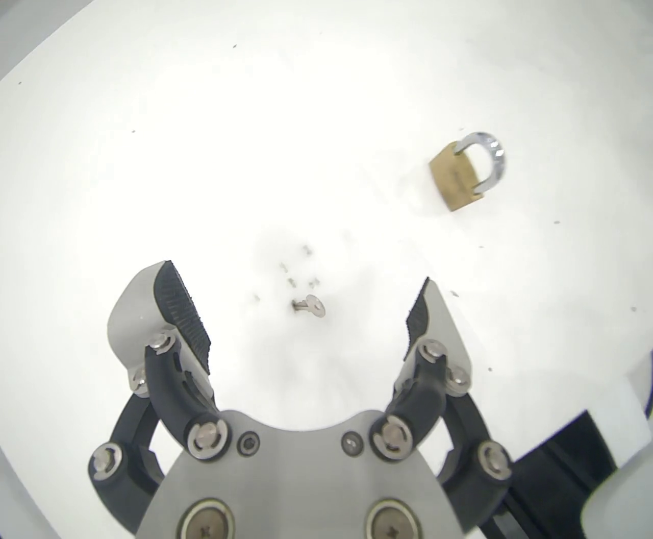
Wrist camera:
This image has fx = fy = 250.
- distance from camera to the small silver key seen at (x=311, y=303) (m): 0.199
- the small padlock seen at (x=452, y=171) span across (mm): 39
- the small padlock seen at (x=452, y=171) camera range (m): 0.173
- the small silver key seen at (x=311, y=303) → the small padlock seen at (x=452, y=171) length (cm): 14.4
